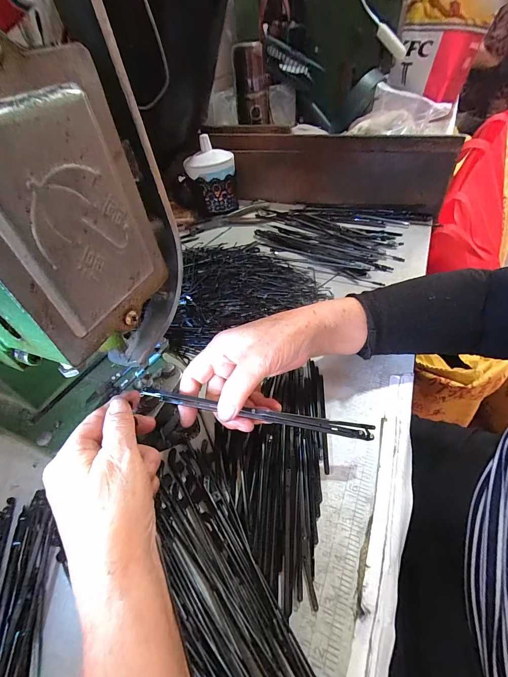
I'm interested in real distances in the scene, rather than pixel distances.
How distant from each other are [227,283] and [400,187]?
0.356 m

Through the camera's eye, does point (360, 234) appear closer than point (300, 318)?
No

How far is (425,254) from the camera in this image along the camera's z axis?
44.5cm

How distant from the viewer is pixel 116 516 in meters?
0.159

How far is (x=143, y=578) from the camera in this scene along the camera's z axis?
0.494 ft

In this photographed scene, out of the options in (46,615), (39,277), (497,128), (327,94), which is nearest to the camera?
(39,277)

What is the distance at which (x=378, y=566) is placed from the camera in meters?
0.204

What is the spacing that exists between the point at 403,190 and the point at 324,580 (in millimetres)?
564

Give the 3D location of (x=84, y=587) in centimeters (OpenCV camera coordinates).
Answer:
(-8.5, 12.4, 15.0)

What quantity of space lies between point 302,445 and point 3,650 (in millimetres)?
244

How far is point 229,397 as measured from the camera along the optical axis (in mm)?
232

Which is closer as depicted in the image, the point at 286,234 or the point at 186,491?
the point at 186,491

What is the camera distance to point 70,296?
0.146 m

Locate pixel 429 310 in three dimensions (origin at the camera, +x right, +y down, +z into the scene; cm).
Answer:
(16.5, -2.6, 28.1)

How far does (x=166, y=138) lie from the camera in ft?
1.885

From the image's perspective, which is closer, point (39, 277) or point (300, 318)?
point (39, 277)

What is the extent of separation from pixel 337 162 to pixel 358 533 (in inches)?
21.89

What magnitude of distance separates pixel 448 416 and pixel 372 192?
537mm

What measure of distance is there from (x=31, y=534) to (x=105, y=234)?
25.1 centimetres

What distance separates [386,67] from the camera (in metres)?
0.810

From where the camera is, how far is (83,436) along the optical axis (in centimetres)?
20.2

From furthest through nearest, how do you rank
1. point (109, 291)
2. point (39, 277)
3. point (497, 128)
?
point (497, 128), point (109, 291), point (39, 277)

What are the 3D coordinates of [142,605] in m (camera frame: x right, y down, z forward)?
(-0.053, 0.128, 0.143)
